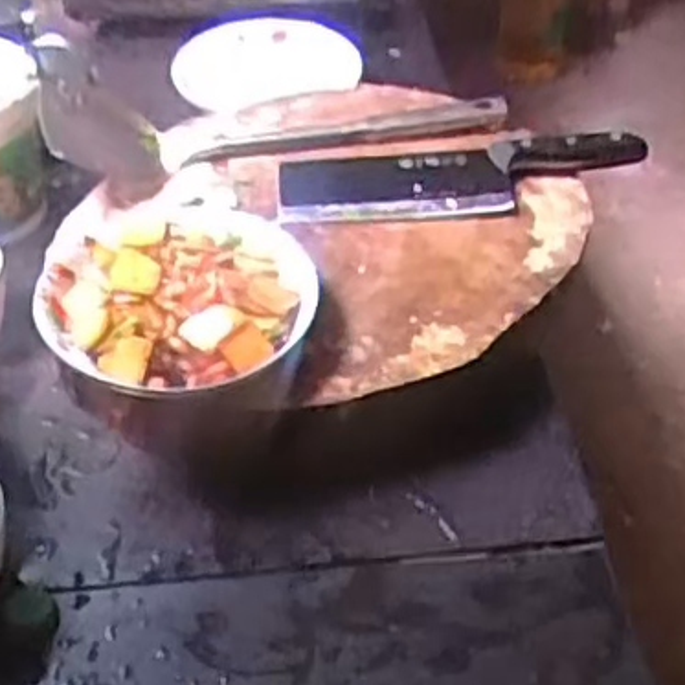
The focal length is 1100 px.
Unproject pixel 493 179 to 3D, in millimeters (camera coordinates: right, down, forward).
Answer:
(121, -129, 900)

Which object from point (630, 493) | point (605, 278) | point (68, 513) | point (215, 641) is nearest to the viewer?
point (215, 641)

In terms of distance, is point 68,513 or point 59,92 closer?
point 68,513

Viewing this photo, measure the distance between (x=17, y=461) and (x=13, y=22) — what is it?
38.6 cm

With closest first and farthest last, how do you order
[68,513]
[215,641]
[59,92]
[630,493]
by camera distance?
[215,641]
[68,513]
[59,92]
[630,493]

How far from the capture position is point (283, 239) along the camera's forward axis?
2.723 ft

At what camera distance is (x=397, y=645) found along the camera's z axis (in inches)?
26.64

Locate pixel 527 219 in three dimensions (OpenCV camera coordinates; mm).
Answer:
(145, -95, 871)

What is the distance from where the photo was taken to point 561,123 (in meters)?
2.46

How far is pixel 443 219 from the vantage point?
863 mm

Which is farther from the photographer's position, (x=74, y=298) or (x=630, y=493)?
(x=630, y=493)

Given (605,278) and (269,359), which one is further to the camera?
(605,278)

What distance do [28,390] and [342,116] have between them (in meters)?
0.34

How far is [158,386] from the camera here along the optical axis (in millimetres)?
700

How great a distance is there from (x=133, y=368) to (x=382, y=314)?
187 mm

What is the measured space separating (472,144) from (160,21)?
0.41m

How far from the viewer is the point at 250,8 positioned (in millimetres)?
1214

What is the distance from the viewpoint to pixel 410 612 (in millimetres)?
697

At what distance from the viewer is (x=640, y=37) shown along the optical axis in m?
2.53

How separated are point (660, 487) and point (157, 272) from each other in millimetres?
1213

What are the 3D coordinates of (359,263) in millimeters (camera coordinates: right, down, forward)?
(13, -57, 829)

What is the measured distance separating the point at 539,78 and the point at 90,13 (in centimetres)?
136.1

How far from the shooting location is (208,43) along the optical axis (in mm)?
1160
